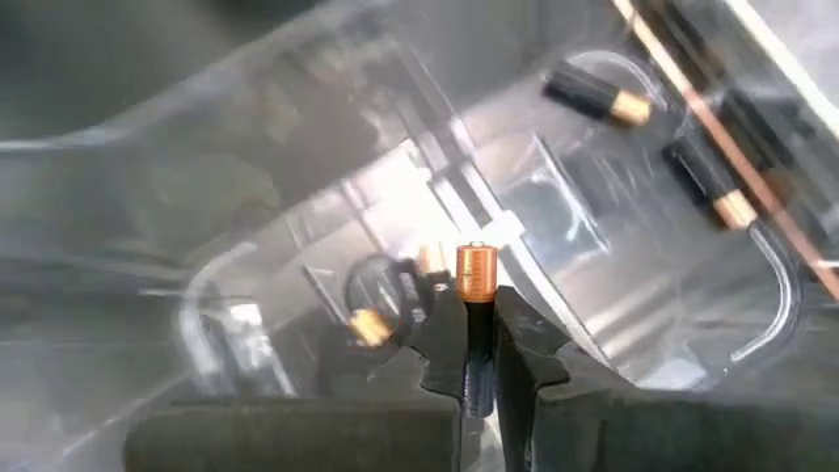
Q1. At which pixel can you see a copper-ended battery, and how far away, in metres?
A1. (475, 268), 0.099 meters

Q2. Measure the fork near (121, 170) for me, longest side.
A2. This image doesn't seem to have a fork in it.

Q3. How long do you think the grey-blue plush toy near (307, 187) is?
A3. I can't find the grey-blue plush toy in this picture.

